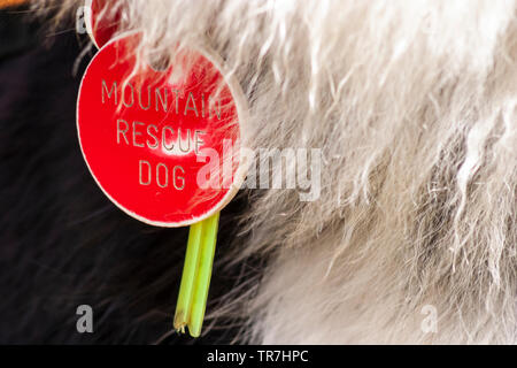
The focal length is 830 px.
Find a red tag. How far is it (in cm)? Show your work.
Pixel: (162, 135)
Edges: (100, 50), (217, 211)
Apparent size = √((217 − 100)² + (211 − 50)²) = 199 px
Physical size ≈ 3.2 cm
Distance from the camera = focal length × physical size / apparent size = 830 × 3.2 / 199 = 13.3 cm
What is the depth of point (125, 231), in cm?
13.7
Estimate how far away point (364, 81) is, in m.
0.126
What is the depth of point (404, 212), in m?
0.131
